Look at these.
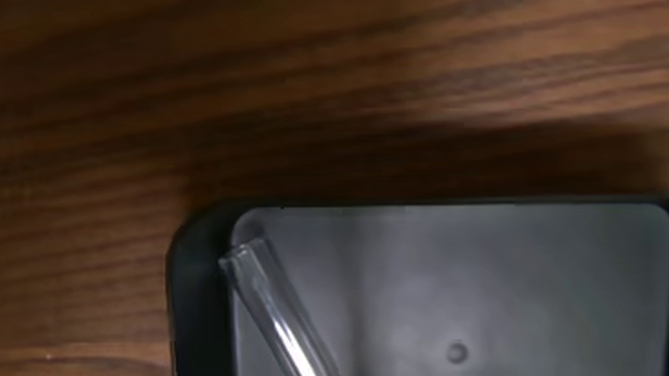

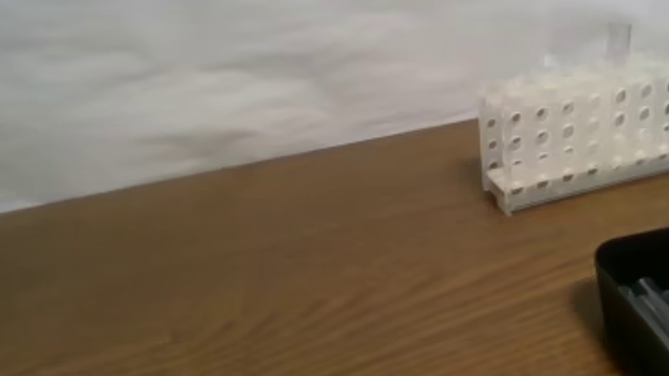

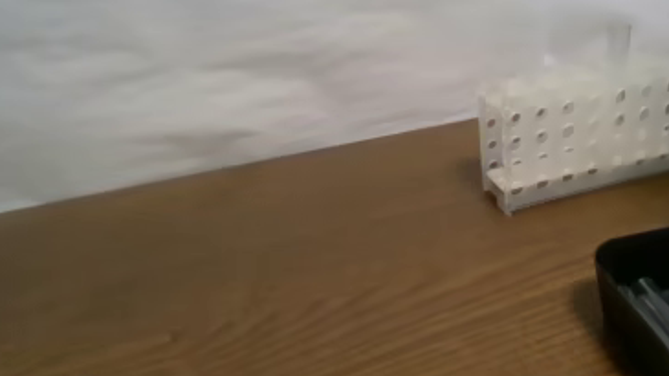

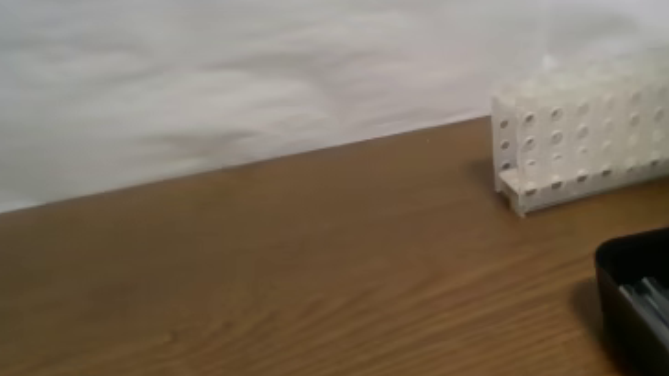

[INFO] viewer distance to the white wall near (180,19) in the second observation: 57.7 centimeters
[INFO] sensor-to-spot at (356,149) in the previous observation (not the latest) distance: 63.2 centimeters
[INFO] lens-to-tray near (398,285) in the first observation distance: 21.9 centimeters
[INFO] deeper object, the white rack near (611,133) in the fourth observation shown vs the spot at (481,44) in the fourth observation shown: The spot at (481,44) in the fourth observation shown
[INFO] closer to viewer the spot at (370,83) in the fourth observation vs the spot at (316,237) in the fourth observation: The spot at (316,237) in the fourth observation
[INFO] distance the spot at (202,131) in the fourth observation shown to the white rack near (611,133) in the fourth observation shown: 39.5 centimeters
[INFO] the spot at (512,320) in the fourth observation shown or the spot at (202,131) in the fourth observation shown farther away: The spot at (202,131) in the fourth observation shown
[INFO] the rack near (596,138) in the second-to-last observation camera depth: 45.1 centimeters
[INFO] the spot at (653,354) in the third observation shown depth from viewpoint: 28.3 centimeters
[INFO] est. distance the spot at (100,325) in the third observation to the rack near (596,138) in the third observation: 39.9 centimeters
